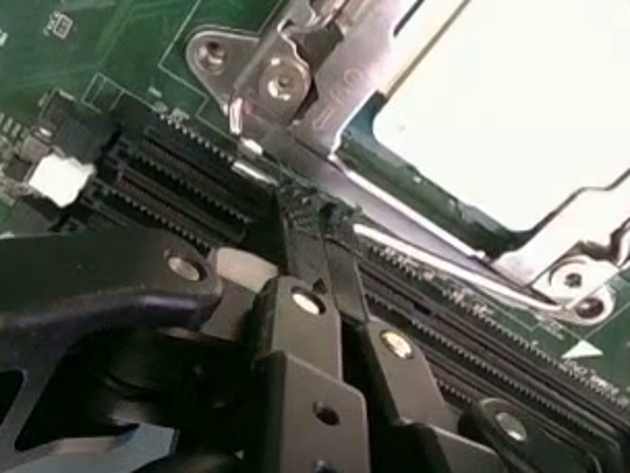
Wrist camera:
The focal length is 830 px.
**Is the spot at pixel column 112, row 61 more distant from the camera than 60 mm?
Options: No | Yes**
Yes

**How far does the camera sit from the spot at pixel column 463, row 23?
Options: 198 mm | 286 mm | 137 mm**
137 mm

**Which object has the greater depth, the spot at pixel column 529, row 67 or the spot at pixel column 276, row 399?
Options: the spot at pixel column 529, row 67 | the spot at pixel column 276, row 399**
the spot at pixel column 529, row 67

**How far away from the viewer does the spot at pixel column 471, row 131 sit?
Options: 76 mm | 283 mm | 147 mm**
147 mm

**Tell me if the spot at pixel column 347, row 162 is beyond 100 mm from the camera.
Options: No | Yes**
Yes

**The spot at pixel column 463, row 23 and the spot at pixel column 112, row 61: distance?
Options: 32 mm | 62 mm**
62 mm

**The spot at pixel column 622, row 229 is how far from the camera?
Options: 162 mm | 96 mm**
162 mm

